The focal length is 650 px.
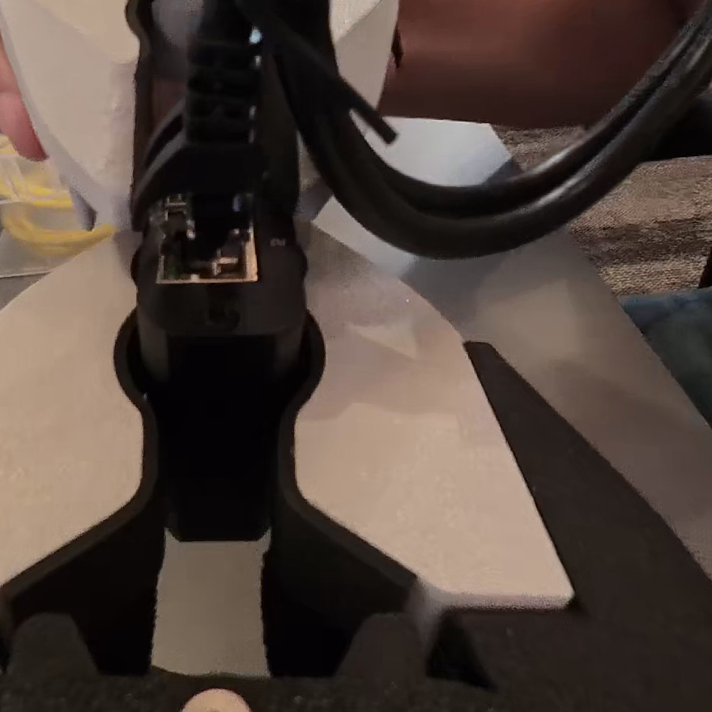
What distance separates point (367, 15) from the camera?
10.3cm

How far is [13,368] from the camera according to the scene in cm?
8.2

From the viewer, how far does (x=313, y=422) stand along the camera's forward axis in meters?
0.083

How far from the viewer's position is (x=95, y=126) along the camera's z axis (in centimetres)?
8.3

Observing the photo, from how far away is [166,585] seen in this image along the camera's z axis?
215 millimetres

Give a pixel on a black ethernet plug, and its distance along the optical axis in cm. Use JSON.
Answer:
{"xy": [219, 91], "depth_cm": 6.9}

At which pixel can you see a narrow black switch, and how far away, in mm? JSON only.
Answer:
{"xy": [211, 386], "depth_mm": 83}

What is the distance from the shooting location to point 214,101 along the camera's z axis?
0.069 metres

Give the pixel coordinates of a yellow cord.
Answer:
(30, 201)

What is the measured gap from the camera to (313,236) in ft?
0.385
